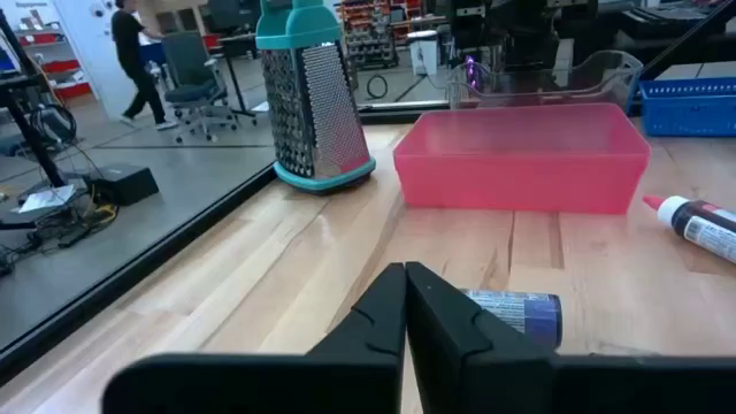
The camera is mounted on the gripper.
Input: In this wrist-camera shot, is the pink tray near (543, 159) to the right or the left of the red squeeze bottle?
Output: left
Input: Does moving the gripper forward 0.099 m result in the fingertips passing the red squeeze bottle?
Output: no
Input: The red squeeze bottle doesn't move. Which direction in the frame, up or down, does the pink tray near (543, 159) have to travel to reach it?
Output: down
